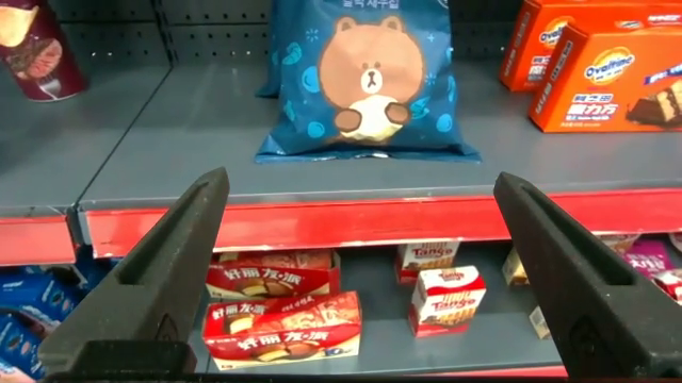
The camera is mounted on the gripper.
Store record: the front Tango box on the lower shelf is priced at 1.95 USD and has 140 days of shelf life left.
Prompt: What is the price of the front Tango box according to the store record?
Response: 1.95 USD

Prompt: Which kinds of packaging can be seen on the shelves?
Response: Boxes, bags and a canister

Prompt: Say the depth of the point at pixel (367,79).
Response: 281 millimetres

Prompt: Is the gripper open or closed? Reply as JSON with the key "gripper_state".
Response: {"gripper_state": "open"}

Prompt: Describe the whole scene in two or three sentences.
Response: Two grey store shelves with red front edges hold packaged snacks, seen between the dark jaws of a gripper. The upper shelf has a blue bag with a cartoon bear, orange Ovaltine boxes and part of a dark red canister. The lower shelf holds red and white boxes, with blue packages at the left and pink packaging at the right.

